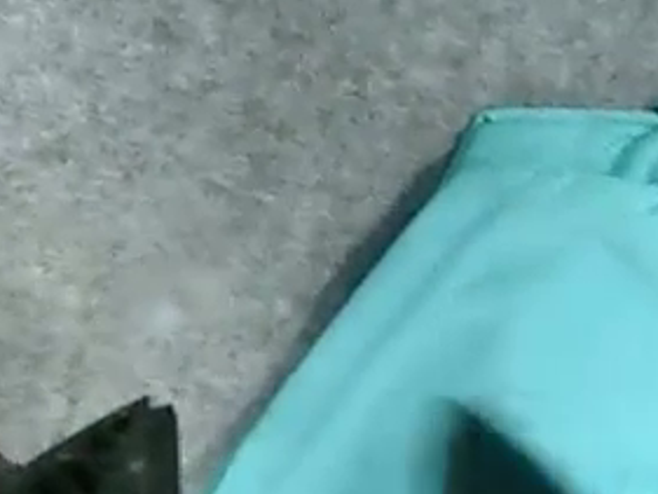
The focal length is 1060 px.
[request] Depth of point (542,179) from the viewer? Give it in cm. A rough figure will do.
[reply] 21 centimetres
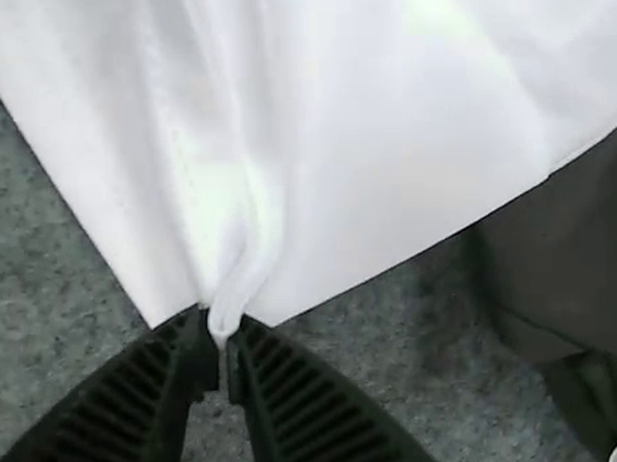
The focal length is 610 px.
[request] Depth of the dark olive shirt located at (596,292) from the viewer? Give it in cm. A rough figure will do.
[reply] 17 centimetres
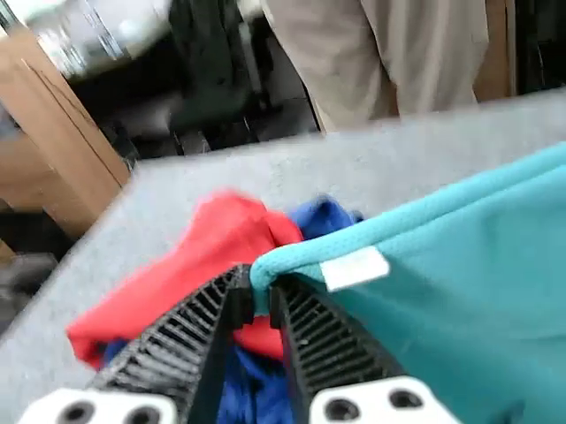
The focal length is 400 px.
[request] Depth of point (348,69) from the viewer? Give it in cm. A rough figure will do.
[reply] 67 centimetres
